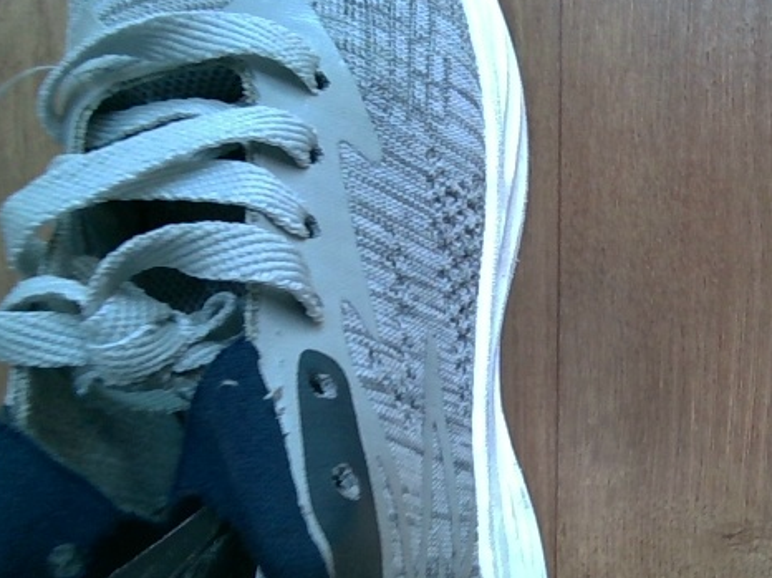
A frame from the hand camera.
Q1. Hey, is the hand aimed at the grey knit sneaker to within about 4 centimetres?
A1. no

